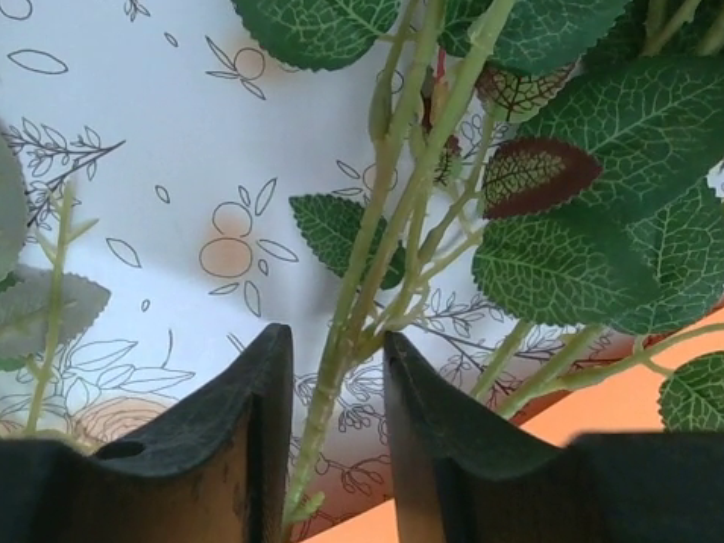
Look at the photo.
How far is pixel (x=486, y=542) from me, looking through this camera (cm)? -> That's 5.3cm.
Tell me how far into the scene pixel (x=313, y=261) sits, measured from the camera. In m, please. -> Estimated at 0.150m.
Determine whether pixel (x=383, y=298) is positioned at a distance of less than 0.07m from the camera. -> No
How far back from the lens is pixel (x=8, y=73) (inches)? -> Depth: 4.7in.
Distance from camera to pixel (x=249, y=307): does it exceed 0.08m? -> Yes
